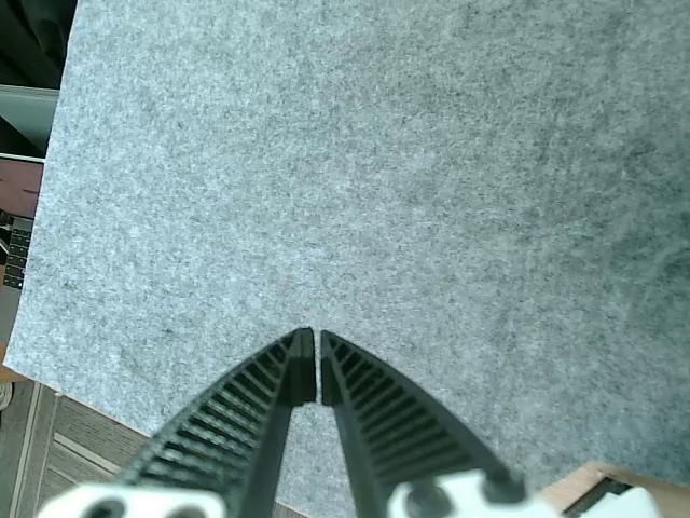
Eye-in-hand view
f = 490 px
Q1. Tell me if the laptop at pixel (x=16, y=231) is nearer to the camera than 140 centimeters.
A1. yes

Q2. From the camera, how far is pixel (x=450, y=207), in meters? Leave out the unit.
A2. 0.271

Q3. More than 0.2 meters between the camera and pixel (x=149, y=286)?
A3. yes

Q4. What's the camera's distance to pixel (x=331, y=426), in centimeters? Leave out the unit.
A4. 29.6

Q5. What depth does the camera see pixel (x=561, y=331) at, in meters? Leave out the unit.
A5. 0.247

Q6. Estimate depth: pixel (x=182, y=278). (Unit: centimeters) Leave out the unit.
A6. 34.3

